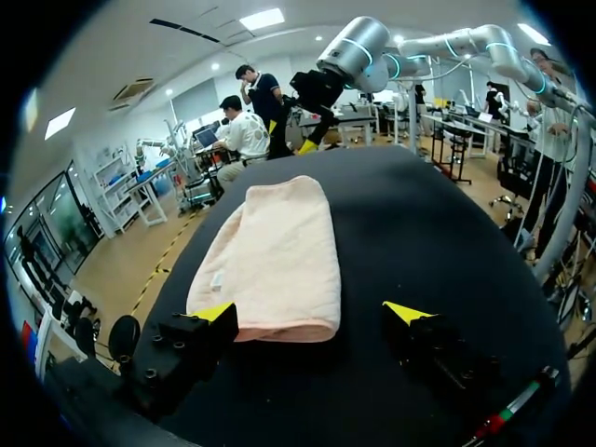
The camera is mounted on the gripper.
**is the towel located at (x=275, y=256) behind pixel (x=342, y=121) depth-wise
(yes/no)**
no

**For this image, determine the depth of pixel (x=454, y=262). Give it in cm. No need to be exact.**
23 centimetres

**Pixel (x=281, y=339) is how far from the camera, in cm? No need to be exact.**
19 centimetres

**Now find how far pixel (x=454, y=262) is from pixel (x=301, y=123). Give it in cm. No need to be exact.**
178 centimetres

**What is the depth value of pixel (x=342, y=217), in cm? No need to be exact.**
37 centimetres

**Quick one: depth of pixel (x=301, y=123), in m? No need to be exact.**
1.65 metres

